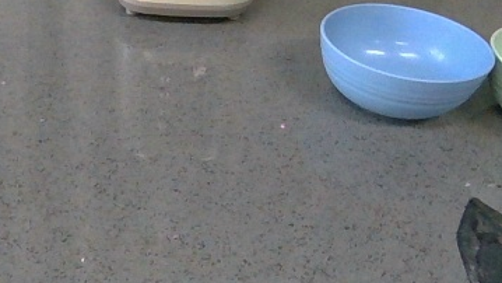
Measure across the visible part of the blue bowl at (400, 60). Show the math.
Actual size ≈ 13.2 cm
Edge pixels: (323, 61), (494, 61)
Size in the image = 494 - 323 = 171 px
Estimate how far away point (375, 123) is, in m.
0.44
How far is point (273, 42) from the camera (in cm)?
55.3
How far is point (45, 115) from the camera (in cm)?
43.8
